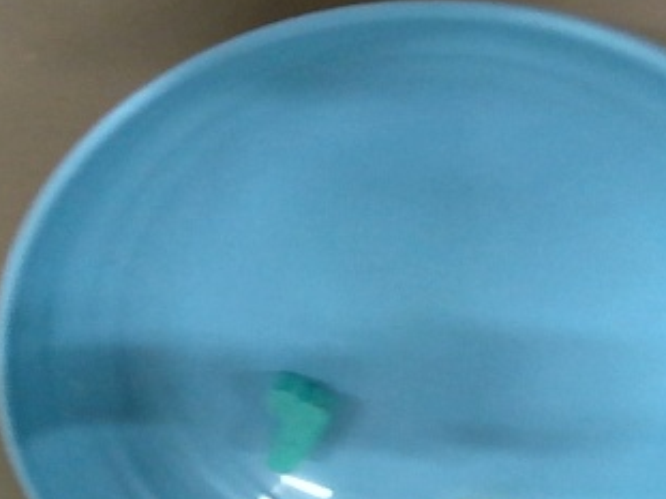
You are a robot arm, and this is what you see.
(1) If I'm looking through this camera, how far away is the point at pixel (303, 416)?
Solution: 0.205 meters
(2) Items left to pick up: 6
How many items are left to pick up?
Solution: 6 items
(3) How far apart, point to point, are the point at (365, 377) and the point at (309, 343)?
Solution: 0.017 meters
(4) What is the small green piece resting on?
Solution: The small green piece is resting on a round blue dish.
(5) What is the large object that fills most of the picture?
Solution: It is a round, blue dish that looks like a plate or shallow bowl.
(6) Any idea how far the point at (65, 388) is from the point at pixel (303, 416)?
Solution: 0.058 meters
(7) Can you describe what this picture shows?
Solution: A small, chunky green piece lies in a round blue dish on a brownish surface, in a slightly blurry view from above.
